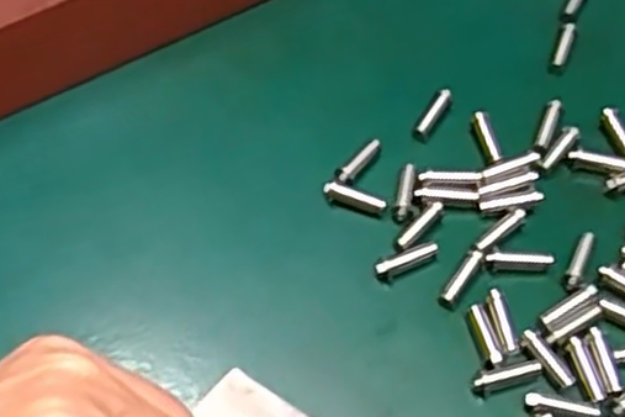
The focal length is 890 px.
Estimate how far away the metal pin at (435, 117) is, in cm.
31.1
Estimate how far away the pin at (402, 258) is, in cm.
28.3
